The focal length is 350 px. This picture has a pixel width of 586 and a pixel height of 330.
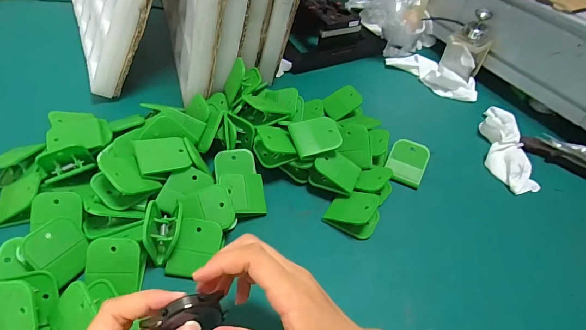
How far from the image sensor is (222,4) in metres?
0.401

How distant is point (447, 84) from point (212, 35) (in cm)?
38.8

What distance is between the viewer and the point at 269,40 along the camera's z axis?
494mm

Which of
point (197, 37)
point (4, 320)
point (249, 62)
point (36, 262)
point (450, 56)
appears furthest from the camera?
point (450, 56)

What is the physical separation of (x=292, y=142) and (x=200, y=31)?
6.86 inches

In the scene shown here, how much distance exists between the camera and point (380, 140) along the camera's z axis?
0.443 m

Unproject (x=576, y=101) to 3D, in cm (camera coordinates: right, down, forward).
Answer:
(39.2, -8.8, 47.8)

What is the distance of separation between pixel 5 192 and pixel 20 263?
0.109 metres

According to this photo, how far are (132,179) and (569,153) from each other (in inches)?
21.26

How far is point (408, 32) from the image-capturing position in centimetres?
59.7

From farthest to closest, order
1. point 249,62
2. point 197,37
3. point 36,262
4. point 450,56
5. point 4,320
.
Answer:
point 450,56 > point 249,62 > point 197,37 > point 36,262 > point 4,320

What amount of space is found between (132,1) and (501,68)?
0.577 m

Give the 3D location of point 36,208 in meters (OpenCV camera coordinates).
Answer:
(-0.254, 0.044, 0.343)

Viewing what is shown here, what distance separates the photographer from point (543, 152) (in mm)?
472

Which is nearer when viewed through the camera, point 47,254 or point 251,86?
point 47,254

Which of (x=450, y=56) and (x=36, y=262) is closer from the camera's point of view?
(x=36, y=262)

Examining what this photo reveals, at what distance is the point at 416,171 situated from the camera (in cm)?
43.2

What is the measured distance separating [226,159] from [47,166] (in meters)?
0.187

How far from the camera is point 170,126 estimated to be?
0.402 metres

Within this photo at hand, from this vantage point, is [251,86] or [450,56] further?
[450,56]

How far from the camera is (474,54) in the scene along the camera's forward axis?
21.60 inches

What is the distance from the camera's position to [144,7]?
43.4 centimetres

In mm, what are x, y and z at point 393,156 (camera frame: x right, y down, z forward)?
(128, -11, 440)
